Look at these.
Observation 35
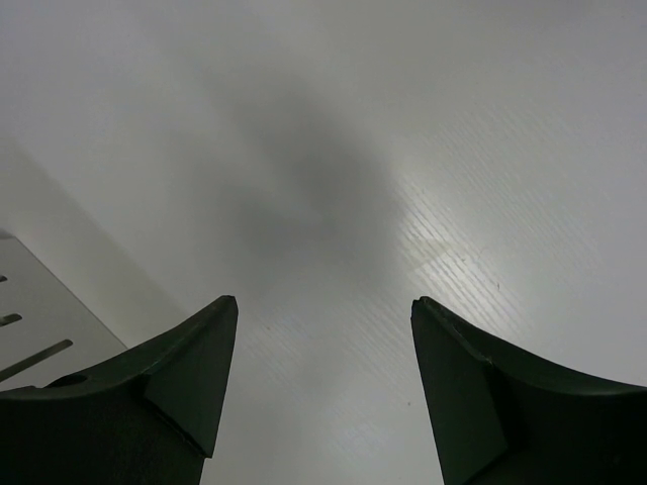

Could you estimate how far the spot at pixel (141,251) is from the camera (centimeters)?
29.4 centimeters
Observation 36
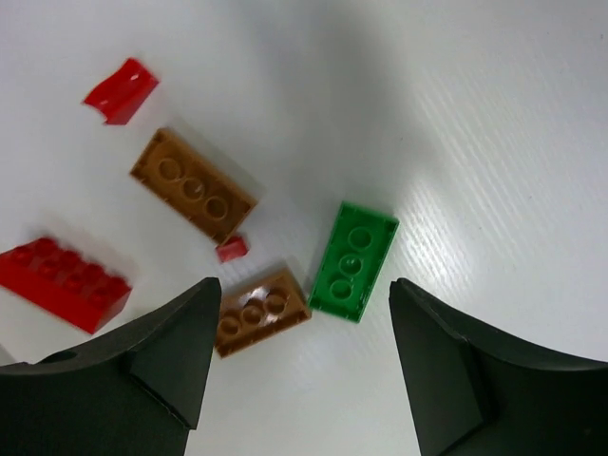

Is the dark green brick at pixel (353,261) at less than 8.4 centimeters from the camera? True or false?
false
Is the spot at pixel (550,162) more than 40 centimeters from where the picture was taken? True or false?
false
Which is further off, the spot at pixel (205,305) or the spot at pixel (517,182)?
the spot at pixel (517,182)
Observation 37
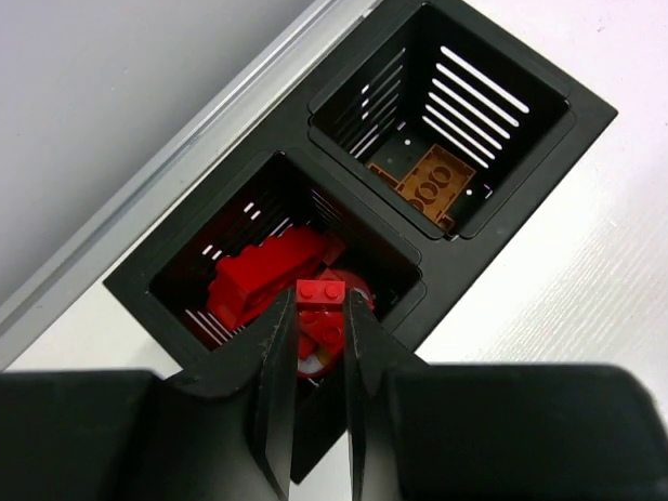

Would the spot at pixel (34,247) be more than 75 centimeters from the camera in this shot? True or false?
false
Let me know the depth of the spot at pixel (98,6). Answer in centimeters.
24.8 centimeters
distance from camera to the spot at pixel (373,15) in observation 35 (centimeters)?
25.8 centimeters
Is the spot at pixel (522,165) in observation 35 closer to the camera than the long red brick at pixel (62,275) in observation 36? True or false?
false
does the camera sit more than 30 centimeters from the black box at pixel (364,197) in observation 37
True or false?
false
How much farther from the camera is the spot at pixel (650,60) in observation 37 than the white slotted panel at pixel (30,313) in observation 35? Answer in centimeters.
4.3 centimeters
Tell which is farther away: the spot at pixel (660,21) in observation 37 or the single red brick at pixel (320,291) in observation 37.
the spot at pixel (660,21) in observation 37
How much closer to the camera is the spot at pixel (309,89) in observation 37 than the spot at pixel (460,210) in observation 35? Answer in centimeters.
9.4 centimeters
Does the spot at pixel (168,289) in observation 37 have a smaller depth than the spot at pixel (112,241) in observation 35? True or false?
true
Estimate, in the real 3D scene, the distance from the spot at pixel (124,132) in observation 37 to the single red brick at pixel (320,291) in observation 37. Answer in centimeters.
26.5 centimeters
